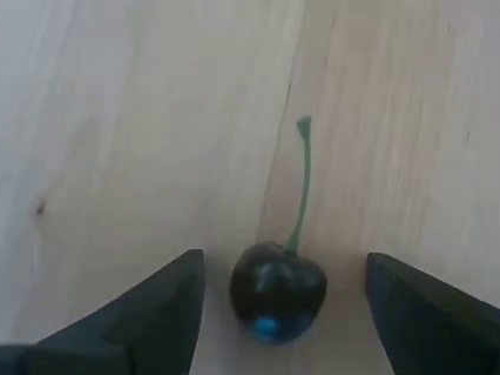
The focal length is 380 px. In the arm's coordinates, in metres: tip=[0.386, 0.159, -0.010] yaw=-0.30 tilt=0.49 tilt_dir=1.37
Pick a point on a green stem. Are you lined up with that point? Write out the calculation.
Green stem: at (305, 176)
Where the gripper would land: (290, 272)
Offset right in the picture ≈ 0.004 m
Offset up in the picture ≈ 0.026 m
Picture right, in the arm's axes = (cos(yaw), sin(yaw)) = (cos(-0.30), sin(-0.30)) = (0.955, -0.296)
Picture up, in the arm's axes = (-sin(yaw), cos(yaw)) = (0.296, 0.955)
Move = offset right × picture right + offset up × picture up = 0.004 × (0.955, -0.296) + 0.026 × (0.296, 0.955) = (0.012, 0.024) m
New position = tip + move = (0.386, 0.159) + (0.012, 0.024) = (0.398, 0.183) m
Length of the move = √(0.012² + 0.024²) = 0.027 m
Lined up (within 0.02 m)? 0.027 ≥ 0.02, so no
